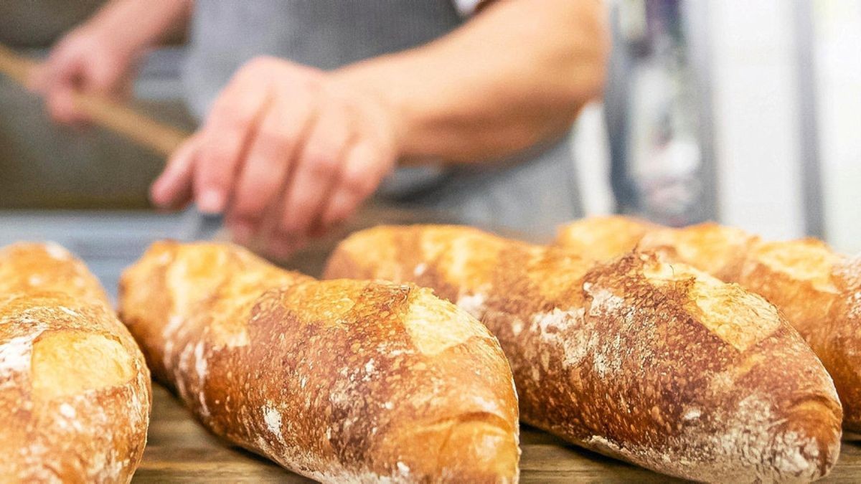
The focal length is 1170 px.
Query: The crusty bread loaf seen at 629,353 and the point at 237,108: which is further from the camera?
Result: point at 237,108
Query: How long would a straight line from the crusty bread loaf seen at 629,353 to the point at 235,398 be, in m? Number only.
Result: 0.173
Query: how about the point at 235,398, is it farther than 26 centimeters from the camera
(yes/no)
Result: Yes
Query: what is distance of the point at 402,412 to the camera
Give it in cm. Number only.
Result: 46.0
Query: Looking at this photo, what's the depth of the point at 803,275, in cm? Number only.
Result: 53.6
